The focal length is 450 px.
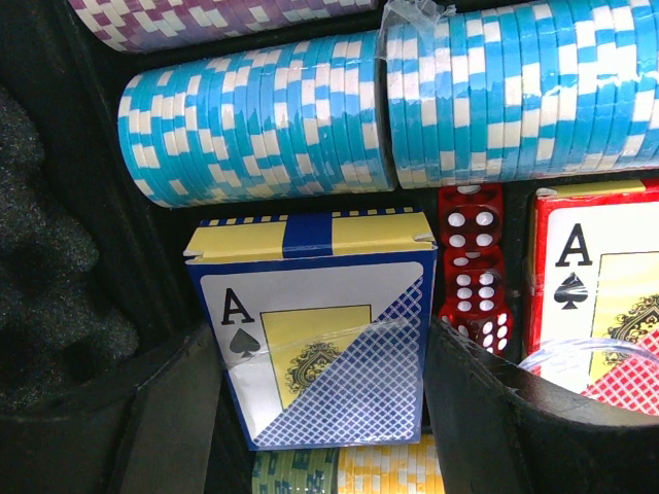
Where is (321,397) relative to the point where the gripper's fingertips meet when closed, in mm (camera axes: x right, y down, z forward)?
(-1, 22, 0)

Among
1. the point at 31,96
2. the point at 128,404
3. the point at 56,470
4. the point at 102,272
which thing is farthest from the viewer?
the point at 102,272

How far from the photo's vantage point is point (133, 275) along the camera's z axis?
0.142m

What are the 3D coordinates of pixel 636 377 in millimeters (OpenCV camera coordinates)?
(94, 40, 134)

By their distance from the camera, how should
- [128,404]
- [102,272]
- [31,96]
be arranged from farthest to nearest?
[102,272]
[31,96]
[128,404]

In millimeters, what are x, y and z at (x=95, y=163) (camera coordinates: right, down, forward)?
(-65, -23, 124)

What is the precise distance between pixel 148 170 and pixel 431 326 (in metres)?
0.090

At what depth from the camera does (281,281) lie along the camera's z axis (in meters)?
0.119

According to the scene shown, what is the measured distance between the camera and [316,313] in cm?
12.7

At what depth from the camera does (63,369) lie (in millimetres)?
131

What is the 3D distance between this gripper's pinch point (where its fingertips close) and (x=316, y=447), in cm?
5.0

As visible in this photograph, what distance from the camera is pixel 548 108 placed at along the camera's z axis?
0.090m

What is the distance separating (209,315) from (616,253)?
0.113m

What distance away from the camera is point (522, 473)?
0.072 m

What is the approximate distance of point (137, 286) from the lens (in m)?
0.144

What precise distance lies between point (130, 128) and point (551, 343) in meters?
0.136

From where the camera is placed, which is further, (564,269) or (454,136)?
(564,269)

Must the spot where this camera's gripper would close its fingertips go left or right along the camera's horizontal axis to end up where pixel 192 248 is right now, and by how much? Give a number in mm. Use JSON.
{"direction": "left", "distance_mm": 35}

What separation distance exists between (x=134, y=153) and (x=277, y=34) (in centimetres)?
4.7

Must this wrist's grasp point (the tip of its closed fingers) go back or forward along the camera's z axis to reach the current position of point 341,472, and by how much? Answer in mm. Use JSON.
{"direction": "forward", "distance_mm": 22}

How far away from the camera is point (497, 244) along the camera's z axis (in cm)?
13.2

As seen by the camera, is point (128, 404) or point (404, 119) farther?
point (404, 119)

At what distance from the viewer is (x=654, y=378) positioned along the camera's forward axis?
0.133m

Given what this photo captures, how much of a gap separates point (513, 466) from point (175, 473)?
0.067m

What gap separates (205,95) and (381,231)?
0.055m

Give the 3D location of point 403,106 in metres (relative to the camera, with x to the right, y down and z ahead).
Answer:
(0.016, -0.030, 0.096)

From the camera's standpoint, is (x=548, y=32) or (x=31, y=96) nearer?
(x=548, y=32)
